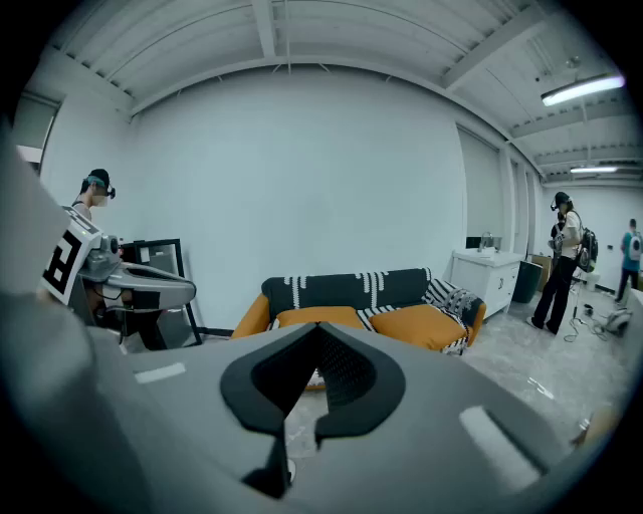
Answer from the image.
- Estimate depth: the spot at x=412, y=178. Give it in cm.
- 121.0 centimeters.
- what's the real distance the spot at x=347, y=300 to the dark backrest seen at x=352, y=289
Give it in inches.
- 3.9 inches.
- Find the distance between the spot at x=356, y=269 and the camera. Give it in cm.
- 129.3 centimeters.
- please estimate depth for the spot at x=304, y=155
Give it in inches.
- 43.0 inches.
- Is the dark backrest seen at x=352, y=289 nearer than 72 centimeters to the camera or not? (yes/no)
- No.
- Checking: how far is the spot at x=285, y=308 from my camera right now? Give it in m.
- 1.152 meters.
